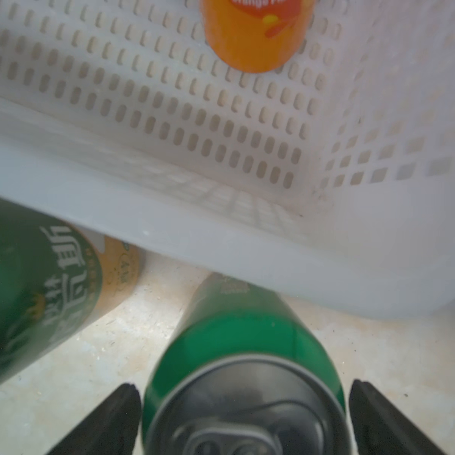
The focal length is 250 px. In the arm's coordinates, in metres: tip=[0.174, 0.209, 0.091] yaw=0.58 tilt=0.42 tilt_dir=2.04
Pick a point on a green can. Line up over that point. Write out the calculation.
Green can: at (241, 334)
Spot straight below the gripper: (248, 383)
Error right in the picture ≈ -0.003 m
Error up in the picture ≈ 0.025 m
Picture right, in the arm's axes = (cos(yaw), sin(yaw)) = (cos(0.58), sin(0.58)) = (0.836, 0.548)
Picture up, in the arm's axes = (-sin(yaw), cos(yaw)) = (-0.548, 0.836)
Move = error right * picture right + error up * picture up = -0.003 * (0.836, 0.548) + 0.025 * (-0.548, 0.836) = (-0.016, 0.019) m
Goal = tip + move = (0.174, 0.209) + (-0.016, 0.019) = (0.158, 0.228) m
Length of the move = sqrt((-0.016)^2 + 0.019^2) = 0.025 m
Already lined up (within 0.02 m)? 0.025 >= 0.02, so no
